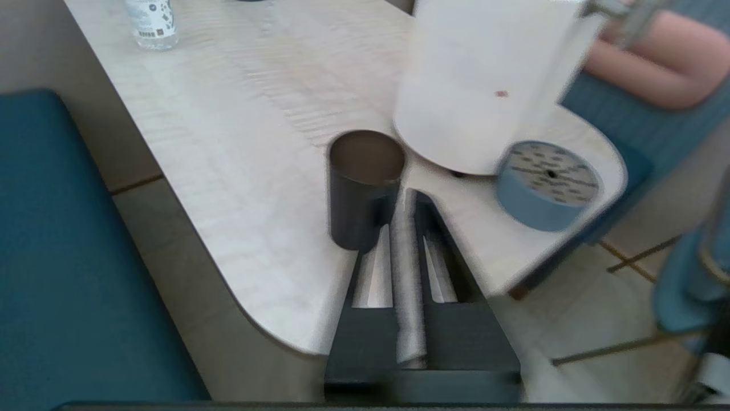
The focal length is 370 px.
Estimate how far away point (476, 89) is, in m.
0.427
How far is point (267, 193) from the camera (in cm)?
45.9
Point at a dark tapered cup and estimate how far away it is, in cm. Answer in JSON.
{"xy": [361, 188], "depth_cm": 33.7}
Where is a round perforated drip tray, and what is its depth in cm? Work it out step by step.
Position in the image: (544, 185)
Edges: (502, 160), (582, 210)
Apparent size = √((582 − 502)² + (210 − 160)²) = 94 px
True size ≈ 11.2 cm
Distance from the camera = focal length × true size / apparent size = 370 × 11.2 / 94 = 44.1 cm
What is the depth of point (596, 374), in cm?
117.2
